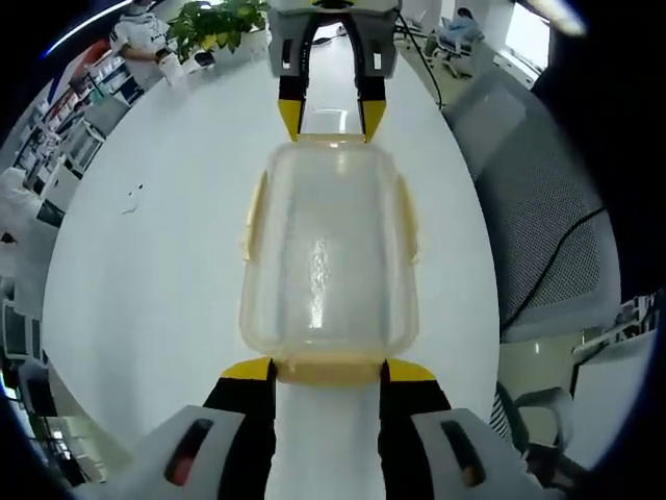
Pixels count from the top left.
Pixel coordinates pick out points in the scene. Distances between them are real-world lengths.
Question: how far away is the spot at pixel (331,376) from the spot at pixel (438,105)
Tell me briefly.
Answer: Somewhere around 52.3 cm.

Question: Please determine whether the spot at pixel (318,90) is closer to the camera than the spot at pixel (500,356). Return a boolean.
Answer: False

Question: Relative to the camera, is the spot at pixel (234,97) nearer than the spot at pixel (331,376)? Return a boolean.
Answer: False

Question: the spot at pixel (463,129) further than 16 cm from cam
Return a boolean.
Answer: True

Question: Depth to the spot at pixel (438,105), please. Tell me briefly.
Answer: About 35.2 cm.

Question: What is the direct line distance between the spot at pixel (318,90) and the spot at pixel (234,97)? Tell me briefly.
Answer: It's about 20.1 cm.

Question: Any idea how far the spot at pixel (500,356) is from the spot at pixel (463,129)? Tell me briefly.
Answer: Roughly 39.6 cm in a straight line.

